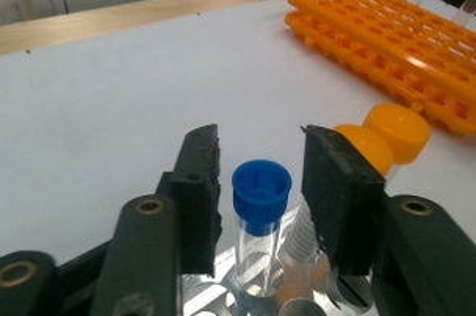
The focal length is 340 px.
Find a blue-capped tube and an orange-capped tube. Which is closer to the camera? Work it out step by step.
Blue-capped tube: at (260, 179), depth ≈ 8.3 cm
Orange-capped tube: at (393, 121), depth ≈ 11.3 cm
Depths: 8.3 < 11.3
Closer to the camera: blue-capped tube
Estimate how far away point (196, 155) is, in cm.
8.8
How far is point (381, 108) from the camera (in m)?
0.117
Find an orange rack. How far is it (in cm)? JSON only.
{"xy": [457, 77], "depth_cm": 30.3}
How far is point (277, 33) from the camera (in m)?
0.415
